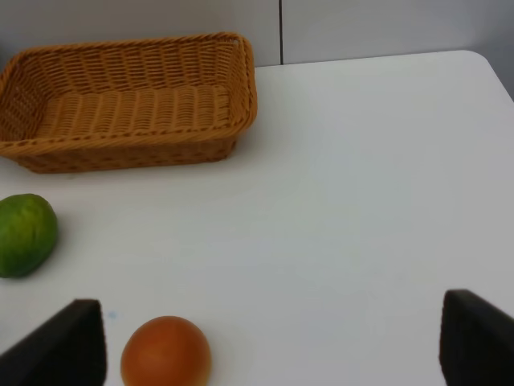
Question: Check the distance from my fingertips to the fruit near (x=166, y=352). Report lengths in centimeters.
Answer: Roughly 24.1 cm.

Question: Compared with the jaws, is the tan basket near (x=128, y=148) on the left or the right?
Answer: Left.

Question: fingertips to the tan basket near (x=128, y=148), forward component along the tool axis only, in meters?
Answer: Roughly 0.379 m.

